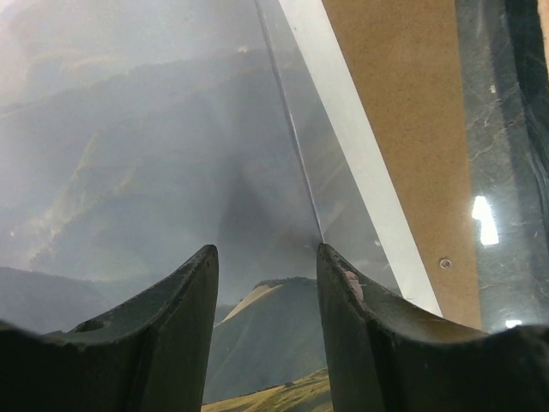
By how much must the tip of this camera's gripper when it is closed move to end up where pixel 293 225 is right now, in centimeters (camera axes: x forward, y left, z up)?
(0.4, -1.1, 1.1)

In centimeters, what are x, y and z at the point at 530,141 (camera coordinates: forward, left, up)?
(12.3, -8.5, 2.2)

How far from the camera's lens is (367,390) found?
0.072m

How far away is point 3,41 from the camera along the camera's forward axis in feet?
0.470

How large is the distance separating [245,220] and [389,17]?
0.297 feet

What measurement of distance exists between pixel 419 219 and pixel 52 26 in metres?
0.157

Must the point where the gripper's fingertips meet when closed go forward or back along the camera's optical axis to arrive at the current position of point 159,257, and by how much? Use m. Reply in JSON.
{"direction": "forward", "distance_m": 0.023}

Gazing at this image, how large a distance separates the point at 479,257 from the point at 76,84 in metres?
0.172

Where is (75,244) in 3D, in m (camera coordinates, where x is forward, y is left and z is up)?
(0.179, 0.097, -0.019)

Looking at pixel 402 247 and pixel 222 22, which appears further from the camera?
pixel 402 247

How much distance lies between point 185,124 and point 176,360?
0.303ft

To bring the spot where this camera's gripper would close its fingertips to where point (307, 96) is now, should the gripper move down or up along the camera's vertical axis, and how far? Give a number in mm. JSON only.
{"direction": "up", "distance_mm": 58}

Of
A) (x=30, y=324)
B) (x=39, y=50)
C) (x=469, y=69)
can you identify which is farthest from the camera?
(x=30, y=324)

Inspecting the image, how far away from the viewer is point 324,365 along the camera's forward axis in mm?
178

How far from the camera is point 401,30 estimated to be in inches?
4.65

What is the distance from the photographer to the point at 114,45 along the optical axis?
0.447 feet

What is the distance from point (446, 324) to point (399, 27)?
0.092m

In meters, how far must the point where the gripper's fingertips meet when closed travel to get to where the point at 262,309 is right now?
0.038

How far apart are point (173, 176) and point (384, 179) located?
0.084m

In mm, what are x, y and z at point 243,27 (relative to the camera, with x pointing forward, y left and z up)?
(126, 11, 61)

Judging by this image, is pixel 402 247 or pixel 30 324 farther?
pixel 30 324

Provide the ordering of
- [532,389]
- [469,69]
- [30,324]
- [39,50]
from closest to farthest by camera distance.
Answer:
[532,389], [469,69], [39,50], [30,324]

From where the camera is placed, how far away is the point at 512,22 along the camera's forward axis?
0.367ft

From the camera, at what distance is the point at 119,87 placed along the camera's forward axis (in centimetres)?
14.2

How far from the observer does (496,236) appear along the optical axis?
139 millimetres

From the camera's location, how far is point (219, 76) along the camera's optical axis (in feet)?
0.441

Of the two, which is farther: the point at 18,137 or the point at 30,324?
the point at 30,324
